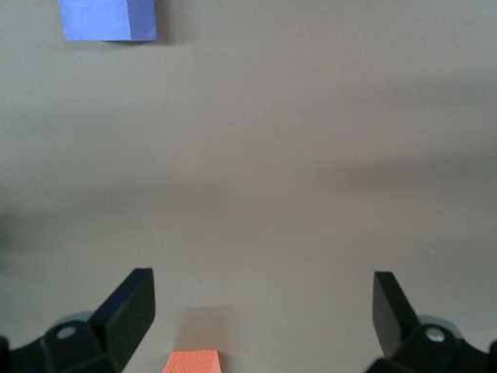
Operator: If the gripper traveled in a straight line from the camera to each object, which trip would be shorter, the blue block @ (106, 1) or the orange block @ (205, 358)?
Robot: the blue block
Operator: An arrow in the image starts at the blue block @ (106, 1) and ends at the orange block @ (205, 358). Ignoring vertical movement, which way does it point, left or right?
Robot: right
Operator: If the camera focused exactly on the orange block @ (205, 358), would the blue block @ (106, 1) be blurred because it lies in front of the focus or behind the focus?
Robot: in front of the focus
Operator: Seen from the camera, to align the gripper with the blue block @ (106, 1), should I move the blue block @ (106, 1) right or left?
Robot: right
